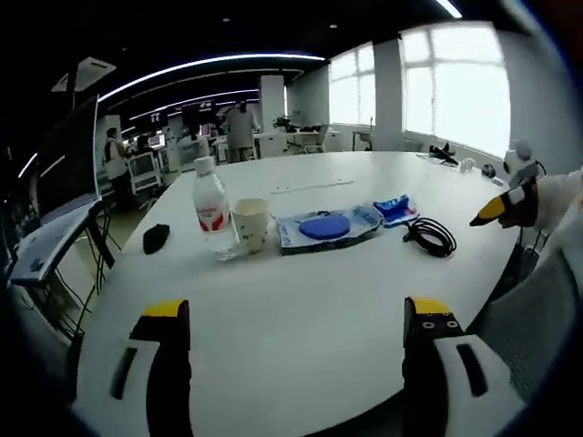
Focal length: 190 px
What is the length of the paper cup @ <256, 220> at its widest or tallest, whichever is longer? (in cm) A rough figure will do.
10 centimetres
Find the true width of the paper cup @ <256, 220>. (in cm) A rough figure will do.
5 centimetres
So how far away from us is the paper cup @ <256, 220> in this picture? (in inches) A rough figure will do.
12 inches
